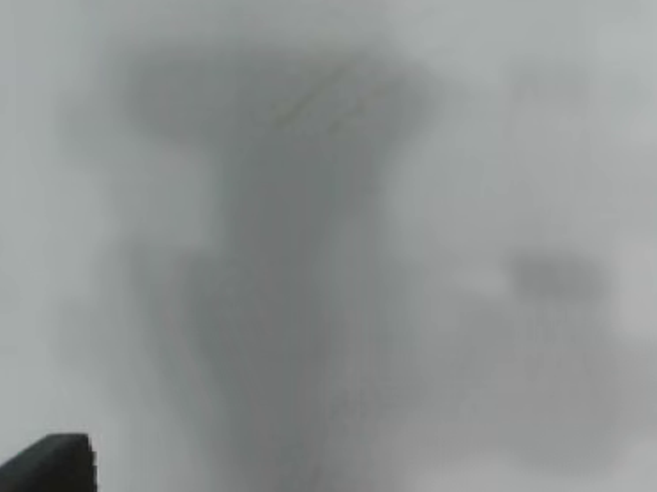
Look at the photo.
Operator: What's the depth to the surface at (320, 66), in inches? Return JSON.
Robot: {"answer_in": 10.8}
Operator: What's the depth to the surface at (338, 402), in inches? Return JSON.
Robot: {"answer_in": 10.6}
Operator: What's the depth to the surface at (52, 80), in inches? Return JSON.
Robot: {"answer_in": 12.5}
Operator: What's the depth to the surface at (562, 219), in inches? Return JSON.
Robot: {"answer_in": 9.6}
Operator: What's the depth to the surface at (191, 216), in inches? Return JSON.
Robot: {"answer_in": 11.5}
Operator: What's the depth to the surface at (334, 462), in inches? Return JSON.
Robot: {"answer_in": 10.6}
